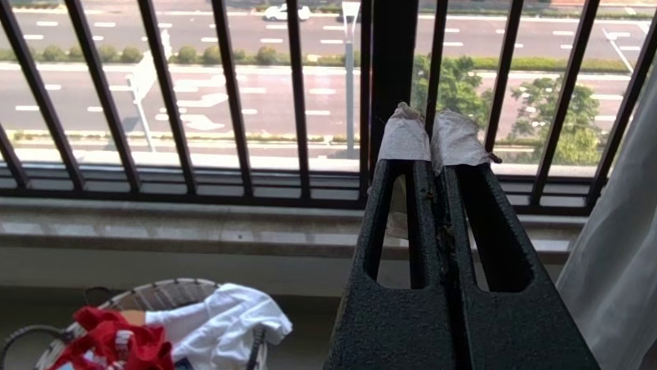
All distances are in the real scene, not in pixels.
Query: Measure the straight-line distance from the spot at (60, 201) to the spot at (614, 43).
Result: Approximately 120.0 cm
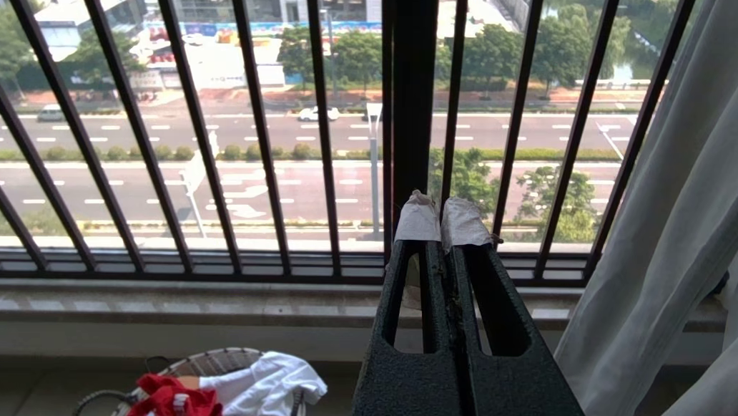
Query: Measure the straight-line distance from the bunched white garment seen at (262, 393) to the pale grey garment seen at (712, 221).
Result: Approximately 78.4 cm
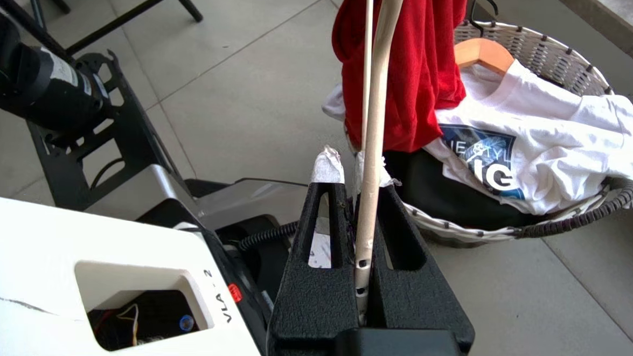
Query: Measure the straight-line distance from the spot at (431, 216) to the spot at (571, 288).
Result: Approximately 44.4 cm
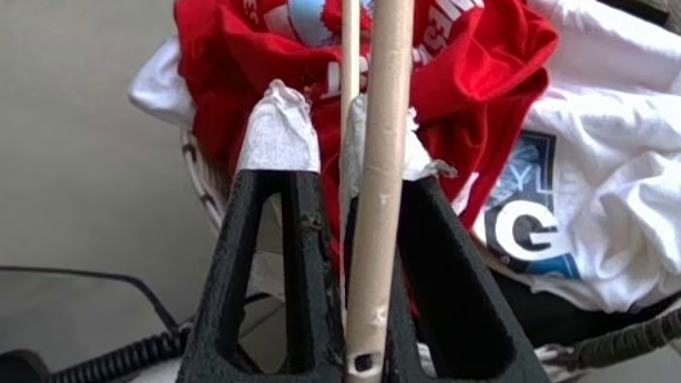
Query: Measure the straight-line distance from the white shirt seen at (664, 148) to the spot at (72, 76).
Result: Approximately 69.7 cm
